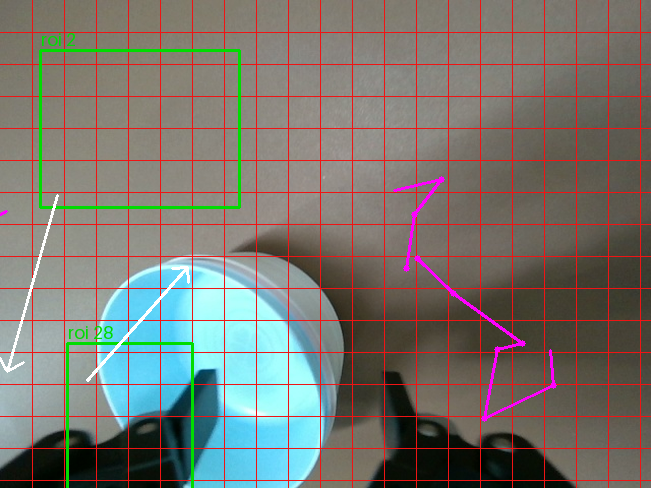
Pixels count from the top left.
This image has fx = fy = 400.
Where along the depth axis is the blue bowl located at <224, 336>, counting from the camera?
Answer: Roughly 210 mm.
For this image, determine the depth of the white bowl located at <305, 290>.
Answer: Roughly 188 mm.
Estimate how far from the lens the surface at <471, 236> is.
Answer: Roughly 178 mm.
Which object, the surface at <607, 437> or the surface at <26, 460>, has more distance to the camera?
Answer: The surface at <607, 437>.
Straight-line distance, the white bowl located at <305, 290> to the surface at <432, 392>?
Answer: Roughly 87 mm.
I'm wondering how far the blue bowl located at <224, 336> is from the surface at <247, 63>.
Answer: Roughly 141 mm.
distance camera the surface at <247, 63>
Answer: Roughly 197 mm.
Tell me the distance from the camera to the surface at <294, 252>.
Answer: Roughly 213 mm.
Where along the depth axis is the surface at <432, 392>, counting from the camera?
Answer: Roughly 204 mm.
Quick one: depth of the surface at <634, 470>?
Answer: Roughly 178 mm.
